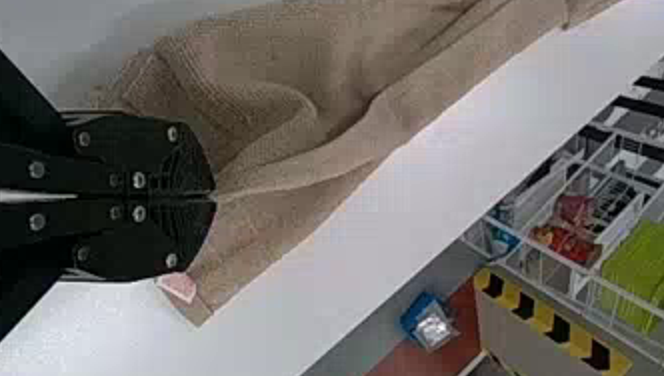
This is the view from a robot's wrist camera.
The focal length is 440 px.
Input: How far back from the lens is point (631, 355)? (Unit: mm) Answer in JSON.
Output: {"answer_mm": 1732}
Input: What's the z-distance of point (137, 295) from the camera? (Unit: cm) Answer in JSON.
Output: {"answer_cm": 27.8}
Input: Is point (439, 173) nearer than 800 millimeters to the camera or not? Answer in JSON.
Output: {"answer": true}
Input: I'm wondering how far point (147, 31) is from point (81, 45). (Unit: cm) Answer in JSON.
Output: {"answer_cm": 3.0}
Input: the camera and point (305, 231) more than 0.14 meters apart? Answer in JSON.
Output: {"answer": true}
